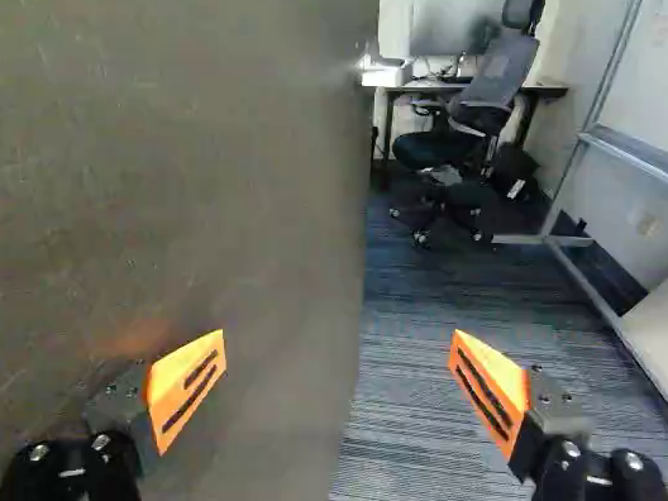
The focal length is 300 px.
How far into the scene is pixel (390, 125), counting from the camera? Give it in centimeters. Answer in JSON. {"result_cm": 276.9}
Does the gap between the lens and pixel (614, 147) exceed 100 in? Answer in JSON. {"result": false}
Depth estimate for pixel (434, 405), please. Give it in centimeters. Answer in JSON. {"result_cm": 104.5}
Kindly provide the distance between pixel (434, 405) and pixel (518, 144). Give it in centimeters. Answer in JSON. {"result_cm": 253.1}
